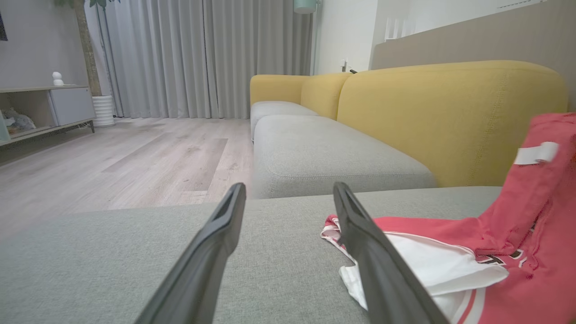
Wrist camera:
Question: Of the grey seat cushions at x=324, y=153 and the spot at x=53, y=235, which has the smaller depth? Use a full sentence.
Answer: Depth-wise, of the grey seat cushions at x=324, y=153 and the spot at x=53, y=235, the nearer is the spot at x=53, y=235.

